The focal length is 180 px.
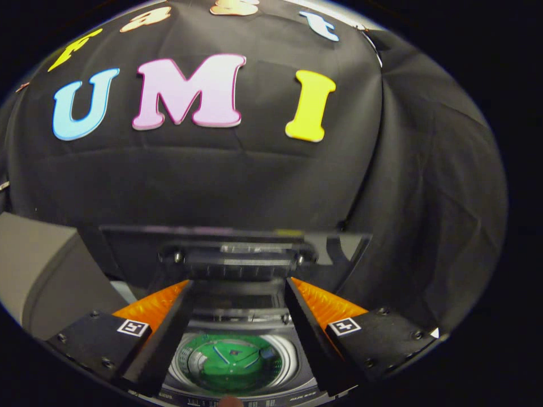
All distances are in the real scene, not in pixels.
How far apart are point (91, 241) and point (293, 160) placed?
3.441 feet

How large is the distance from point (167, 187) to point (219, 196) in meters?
0.197

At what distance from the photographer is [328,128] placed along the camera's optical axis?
2.005 ft

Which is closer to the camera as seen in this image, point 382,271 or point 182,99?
point 182,99

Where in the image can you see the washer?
[272,400]

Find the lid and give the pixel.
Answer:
[130,254]

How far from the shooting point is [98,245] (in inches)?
22.33

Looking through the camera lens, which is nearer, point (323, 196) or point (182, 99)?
point (182, 99)

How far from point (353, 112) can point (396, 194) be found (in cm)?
41.5

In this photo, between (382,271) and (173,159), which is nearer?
(173,159)

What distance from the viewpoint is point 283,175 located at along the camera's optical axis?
66.7cm

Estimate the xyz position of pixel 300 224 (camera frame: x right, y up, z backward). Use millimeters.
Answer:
(131, -104, -800)

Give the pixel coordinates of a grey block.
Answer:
[39,271]

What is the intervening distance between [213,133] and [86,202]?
0.645 m

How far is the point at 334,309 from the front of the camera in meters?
0.090

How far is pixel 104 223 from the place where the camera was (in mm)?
537

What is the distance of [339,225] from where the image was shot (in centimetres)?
86.7

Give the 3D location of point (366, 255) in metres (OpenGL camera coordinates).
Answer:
(0.463, -0.275, -0.743)

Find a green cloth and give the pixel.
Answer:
(232, 362)

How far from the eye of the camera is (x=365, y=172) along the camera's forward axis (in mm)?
750

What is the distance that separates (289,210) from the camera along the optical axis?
75.0 centimetres
